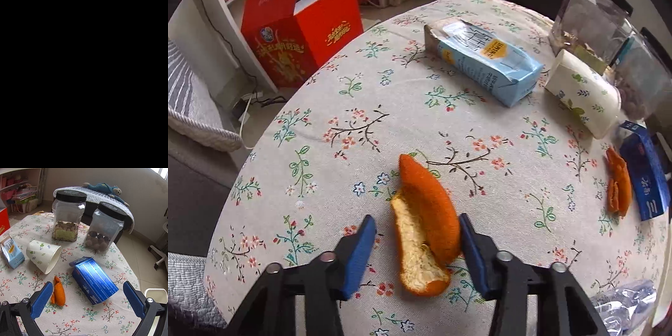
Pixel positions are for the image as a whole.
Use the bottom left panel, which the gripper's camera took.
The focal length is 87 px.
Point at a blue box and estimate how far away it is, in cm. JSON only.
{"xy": [94, 279], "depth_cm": 19.2}
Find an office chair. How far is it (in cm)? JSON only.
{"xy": [162, 255], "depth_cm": 88.6}
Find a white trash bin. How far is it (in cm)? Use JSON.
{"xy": [156, 297], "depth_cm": 31.5}
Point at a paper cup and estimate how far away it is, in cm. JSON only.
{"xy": [43, 255], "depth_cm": 18.2}
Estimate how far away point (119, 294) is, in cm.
22.7
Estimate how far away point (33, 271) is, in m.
0.20
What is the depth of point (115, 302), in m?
0.21
